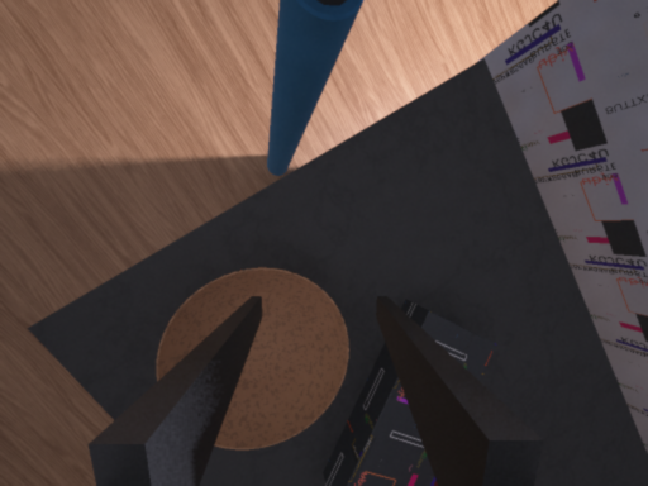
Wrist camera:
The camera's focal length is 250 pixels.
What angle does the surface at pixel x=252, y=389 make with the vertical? roughly 49°
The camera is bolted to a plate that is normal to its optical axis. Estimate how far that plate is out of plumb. roughly 76°
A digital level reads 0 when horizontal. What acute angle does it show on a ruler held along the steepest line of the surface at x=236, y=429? roughly 66°
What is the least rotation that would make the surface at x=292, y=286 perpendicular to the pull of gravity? roughly 49°
